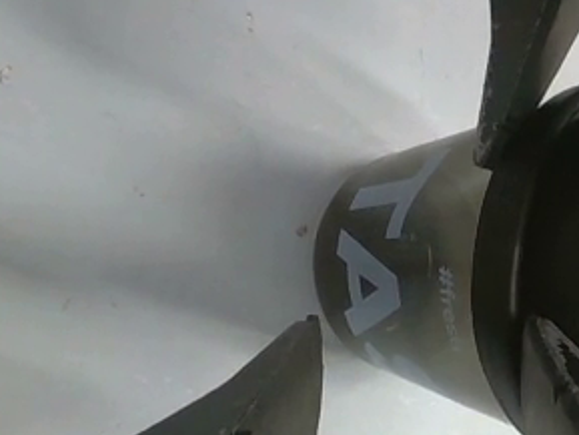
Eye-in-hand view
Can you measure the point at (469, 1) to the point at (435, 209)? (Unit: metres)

0.117

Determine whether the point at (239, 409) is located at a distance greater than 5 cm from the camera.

Yes.

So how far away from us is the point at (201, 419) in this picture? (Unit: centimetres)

9.7

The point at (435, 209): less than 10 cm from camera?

No.

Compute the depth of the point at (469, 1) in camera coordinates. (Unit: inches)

10.4

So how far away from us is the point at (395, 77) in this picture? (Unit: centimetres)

24.8

